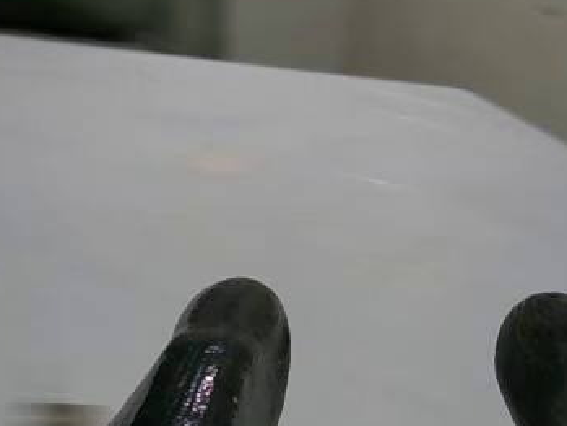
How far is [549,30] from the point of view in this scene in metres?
0.94

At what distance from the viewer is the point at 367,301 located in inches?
12.49

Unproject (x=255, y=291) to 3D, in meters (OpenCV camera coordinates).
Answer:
(-0.004, 0.012, 0.096)

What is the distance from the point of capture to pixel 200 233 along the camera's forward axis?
1.211 ft

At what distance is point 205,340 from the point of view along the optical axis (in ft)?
0.25

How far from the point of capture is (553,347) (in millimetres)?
82

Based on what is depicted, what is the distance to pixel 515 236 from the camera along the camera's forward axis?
0.42m

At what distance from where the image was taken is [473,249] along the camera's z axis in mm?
395

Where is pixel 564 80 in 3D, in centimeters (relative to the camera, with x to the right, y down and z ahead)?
(39.8, -18.7, 90.8)

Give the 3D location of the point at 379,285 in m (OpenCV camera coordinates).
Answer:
(0.050, 0.038, 0.336)

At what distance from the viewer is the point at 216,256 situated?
34.4cm

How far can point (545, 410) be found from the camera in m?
0.08
